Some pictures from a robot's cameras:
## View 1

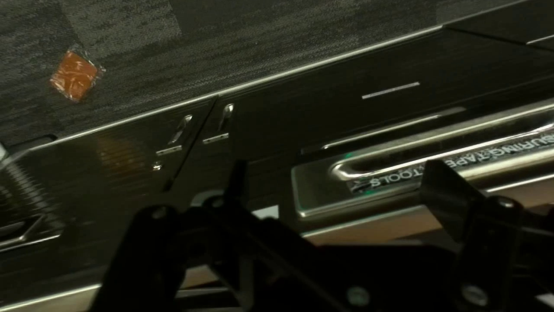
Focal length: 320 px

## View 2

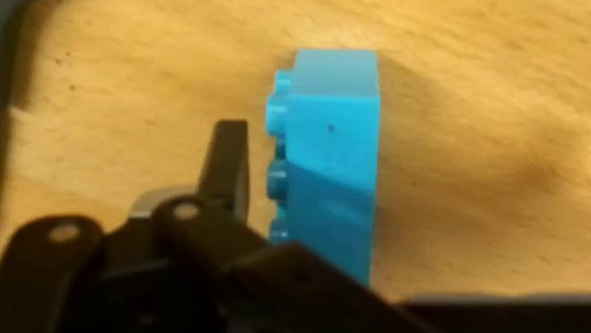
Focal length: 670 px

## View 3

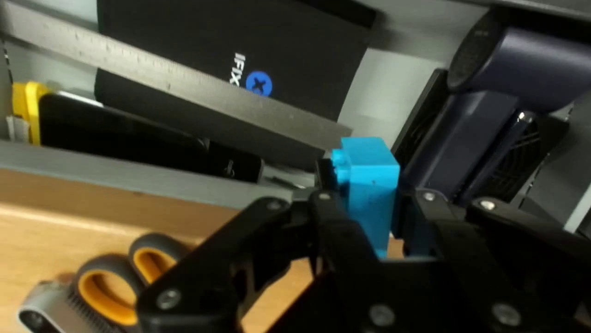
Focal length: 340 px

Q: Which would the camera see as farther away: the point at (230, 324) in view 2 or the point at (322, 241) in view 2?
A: The point at (322, 241) in view 2 is deeper.
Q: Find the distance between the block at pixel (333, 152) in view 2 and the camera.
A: I'd estimate 16 cm.
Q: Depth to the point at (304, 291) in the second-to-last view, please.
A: Depth: 9 cm.
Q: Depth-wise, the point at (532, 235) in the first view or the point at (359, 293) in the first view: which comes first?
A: The point at (359, 293) in the first view is the nearer one.
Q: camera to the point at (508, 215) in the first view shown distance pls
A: 11 cm, roughly.
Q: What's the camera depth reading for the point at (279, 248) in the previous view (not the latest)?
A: I'd estimate 10 cm.
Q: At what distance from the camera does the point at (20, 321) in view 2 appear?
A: Around 9 cm.
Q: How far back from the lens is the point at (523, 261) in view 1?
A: Somewhere near 11 cm.
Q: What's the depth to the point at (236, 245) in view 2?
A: Close to 10 cm.
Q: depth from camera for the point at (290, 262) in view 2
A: Depth: 9 cm.
